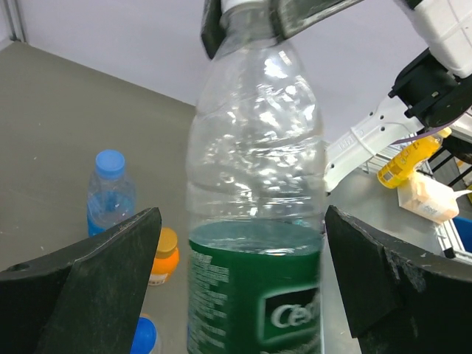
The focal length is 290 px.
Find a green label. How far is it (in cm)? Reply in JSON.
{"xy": [254, 302], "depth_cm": 10.7}
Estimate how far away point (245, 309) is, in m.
0.11
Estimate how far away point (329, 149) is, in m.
0.53
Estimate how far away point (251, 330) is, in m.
0.11
